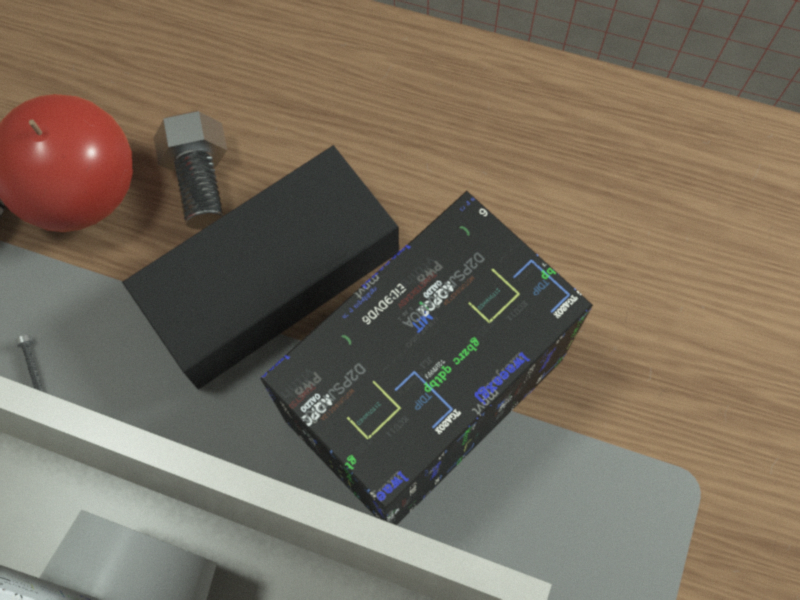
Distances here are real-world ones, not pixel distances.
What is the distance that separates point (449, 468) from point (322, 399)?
88mm

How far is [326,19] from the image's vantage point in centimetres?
54.7

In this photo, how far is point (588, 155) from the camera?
518 mm

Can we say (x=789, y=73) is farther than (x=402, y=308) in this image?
Yes

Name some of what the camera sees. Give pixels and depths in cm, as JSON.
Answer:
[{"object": "box", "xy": [264, 266], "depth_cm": 46.0}]

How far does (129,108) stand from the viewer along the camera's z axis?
52.9 cm

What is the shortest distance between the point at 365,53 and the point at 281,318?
16.6cm

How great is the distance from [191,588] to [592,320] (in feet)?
0.755

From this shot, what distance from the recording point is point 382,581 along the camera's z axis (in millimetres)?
444

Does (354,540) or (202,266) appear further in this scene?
(202,266)

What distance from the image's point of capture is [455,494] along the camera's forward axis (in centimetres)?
45.9

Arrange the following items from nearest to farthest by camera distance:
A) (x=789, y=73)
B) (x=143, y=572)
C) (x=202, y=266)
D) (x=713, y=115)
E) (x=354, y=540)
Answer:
(x=354, y=540)
(x=143, y=572)
(x=202, y=266)
(x=713, y=115)
(x=789, y=73)

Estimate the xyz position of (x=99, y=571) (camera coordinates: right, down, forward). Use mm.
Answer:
(-115, 104, 373)

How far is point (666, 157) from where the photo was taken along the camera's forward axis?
0.517 metres

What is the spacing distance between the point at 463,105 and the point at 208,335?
19.0cm

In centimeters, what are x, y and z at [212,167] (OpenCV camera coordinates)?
(-9.5, -6.7, 49.6)

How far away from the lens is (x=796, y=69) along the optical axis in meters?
0.761

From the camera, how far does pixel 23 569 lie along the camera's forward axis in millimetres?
447
